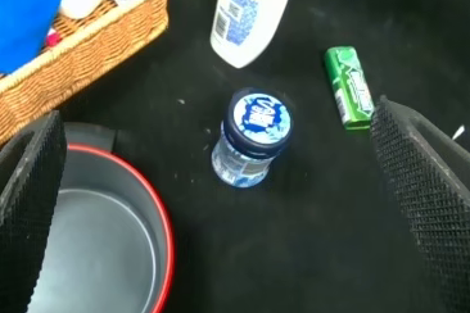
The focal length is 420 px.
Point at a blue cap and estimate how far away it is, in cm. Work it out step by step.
Pixel: (257, 121)
Opposite edges: (247, 156), (268, 93)
Apparent size = √((268 - 247)² + (156 - 93)²) = 66 px
True size ≈ 4.7 cm
Distance from the camera = focal length × true size / apparent size = 420 × 4.7 / 66 = 29.9 cm
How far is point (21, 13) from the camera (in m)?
0.35
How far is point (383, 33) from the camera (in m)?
0.44
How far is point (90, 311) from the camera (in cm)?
29.5
